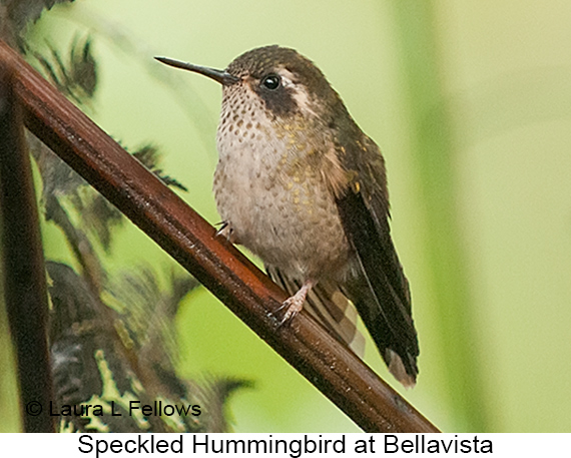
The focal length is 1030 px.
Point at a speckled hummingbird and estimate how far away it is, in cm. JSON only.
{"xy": [310, 199], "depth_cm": 18.4}
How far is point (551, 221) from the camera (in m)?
0.20
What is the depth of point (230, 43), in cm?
19.8
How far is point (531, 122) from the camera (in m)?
0.20
